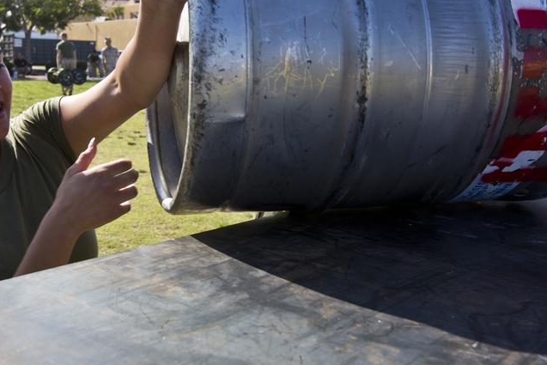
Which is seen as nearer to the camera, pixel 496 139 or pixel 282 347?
pixel 282 347

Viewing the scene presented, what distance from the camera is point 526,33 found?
5.86ft

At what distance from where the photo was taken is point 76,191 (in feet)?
5.29

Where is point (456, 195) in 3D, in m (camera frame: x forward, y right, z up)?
(2.02, 0.53, -0.04)

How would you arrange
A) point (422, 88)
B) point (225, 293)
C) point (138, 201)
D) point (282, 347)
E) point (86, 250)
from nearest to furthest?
point (282, 347) < point (225, 293) < point (422, 88) < point (86, 250) < point (138, 201)

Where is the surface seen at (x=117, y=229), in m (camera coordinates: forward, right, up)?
(5.16, -1.21, -0.36)

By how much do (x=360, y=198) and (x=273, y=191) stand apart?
0.27m

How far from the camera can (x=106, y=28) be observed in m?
48.1

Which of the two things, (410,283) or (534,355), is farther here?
(410,283)

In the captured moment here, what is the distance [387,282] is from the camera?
1.49m

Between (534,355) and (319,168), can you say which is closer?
(534,355)

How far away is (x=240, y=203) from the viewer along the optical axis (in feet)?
5.79

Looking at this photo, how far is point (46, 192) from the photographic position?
203 cm

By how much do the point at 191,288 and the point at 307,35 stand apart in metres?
0.64

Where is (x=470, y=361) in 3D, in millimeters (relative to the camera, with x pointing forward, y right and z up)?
(1123, 317, -289)

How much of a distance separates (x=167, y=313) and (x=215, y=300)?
0.39ft

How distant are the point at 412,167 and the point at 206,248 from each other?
59 cm

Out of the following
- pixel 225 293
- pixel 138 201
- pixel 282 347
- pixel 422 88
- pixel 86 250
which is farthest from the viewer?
pixel 138 201

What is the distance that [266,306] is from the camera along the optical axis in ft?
4.26

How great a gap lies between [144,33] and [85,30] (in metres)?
53.1

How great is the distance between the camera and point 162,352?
3.51 ft

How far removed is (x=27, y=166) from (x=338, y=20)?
1058mm

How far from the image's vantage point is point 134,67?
1942mm
